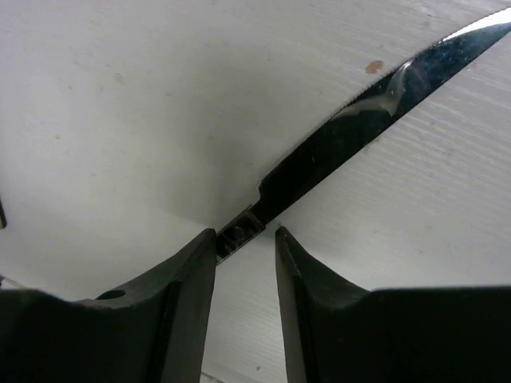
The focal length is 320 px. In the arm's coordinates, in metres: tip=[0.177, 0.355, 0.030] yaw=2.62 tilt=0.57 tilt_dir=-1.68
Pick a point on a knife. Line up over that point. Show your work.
Knife: at (361, 121)
Where the gripper would land: (248, 231)
Gap right in the picture ~ 0.047 m
Gap up in the picture ~ 0.054 m
Picture right, in the arm's axes = (cos(yaw), sin(yaw)) = (cos(2.62), sin(2.62)) = (-0.867, 0.498)
Picture up, in the arm's axes = (-sin(yaw), cos(yaw)) = (-0.498, -0.867)
Move = gap right * picture right + gap up * picture up = 0.047 * (-0.867, 0.498) + 0.054 * (-0.498, -0.867) = (-0.068, -0.023) m
New position = tip + move = (0.177, 0.355) + (-0.068, -0.023) = (0.109, 0.332) m
Length of the move = sqrt((-0.068)**2 + (-0.023)**2) = 0.072 m
Lined up before moving (within 0.02 m)? 0.072 >= 0.02, so no
